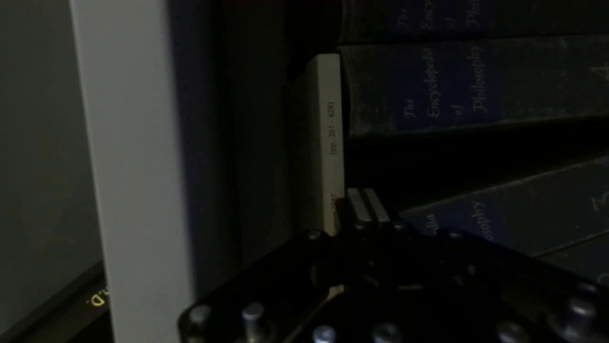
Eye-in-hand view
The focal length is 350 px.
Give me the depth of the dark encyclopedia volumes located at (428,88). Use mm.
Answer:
About 189 mm.
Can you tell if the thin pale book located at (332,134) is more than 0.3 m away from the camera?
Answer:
no
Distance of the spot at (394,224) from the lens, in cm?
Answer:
I'd say 13.0 cm.
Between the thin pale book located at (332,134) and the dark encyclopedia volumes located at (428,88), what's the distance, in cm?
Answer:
6.6 cm
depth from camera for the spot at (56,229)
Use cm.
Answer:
Approximately 36.4 cm.
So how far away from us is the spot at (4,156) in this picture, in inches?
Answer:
The spot at (4,156) sits about 14.0 in away.
